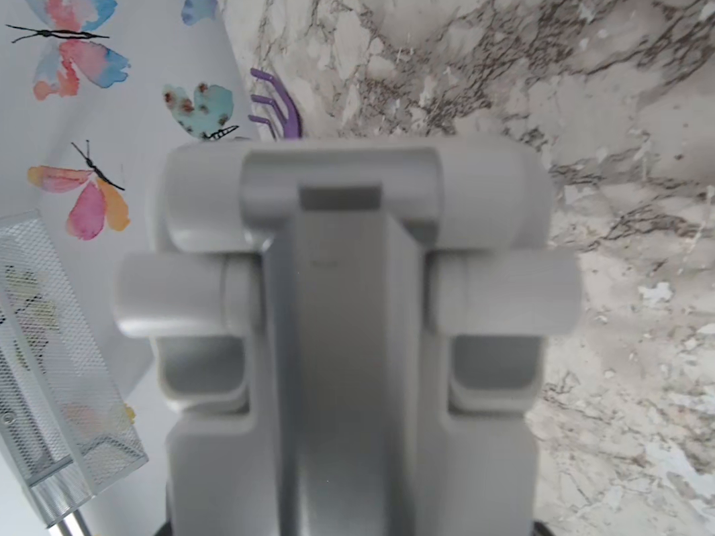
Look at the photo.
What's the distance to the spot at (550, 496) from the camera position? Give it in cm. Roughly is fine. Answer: 34 centimetres.
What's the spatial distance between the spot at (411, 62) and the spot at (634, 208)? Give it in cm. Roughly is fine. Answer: 17 centimetres.
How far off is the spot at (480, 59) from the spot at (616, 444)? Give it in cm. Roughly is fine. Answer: 23 centimetres.
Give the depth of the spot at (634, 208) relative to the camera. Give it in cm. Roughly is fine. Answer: 22 centimetres.
